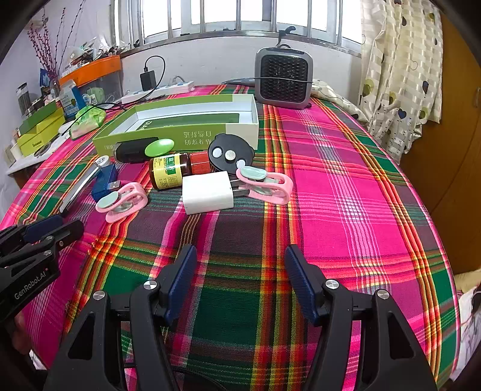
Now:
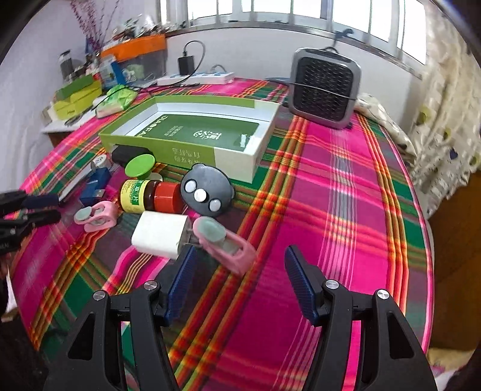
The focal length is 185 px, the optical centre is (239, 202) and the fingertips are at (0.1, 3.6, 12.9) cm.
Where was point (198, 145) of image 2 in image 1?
[209, 124]
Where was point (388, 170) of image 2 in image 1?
[350, 130]
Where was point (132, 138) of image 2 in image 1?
[135, 132]
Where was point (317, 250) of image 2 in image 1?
[327, 180]
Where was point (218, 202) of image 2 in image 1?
[243, 161]
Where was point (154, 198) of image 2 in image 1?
[191, 165]
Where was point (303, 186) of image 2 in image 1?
[295, 146]
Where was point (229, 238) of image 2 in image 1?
[269, 176]
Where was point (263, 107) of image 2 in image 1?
[239, 100]
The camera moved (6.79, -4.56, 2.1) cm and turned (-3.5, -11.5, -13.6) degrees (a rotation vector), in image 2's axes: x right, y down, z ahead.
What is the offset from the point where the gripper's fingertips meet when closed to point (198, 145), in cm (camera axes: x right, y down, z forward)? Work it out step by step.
In image 1: (209, 124)
Lens distortion: small
Corrected for the turn = (209, 124) rotated by (3.5, 11.5, 13.6) degrees = (267, 110)
Disparity in x = 267 - 198 = 69 px
Pixels from centre = 267 - 239 = 28 px
Depth = (focal length * move right - pixels from centre * move ahead) / disparity = (185 * 6.79 - 28 * 2.1) / 69 = (1256.15 - 58.8) / 69 = 1197.35 / 69 = 17.4 cm
Right of the camera: about -4.0 cm
Down from the camera: about -5.6 cm
Offset = (right, down, depth) - fingertips = (-4.0, -5.6, 17.4) - (0.1, 3.6, 12.9) = (-4.1, -9.2, 4.5) cm
Would the fingertips close on that exact spot? no
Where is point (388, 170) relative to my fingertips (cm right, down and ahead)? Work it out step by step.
In image 1: (350, 130)
Lens distortion: significant, but it mostly cancels in the depth
Corrected for the turn = (350, 130) rotated by (3.5, 11.5, 13.6) degrees = (431, 142)
Disparity in x = 431 - 388 = 43 px
Pixels from centre = 431 - 239 = 192 px
Depth = (focal length * move right - pixels from centre * move ahead) / disparity = (185 * 6.79 - 192 * 2.1) / 43 = (1256.15 - 403.2) / 43 = 852.95 / 43 = 19.8 cm
Right of the camera: about 21.3 cm
Down from the camera: about -4.5 cm
Offset = (right, down, depth) - fingertips = (21.3, -4.5, 19.8) - (0.1, 3.6, 12.9) = (21.2, -8.1, 6.9) cm
Would the fingertips close on that exact spot? no
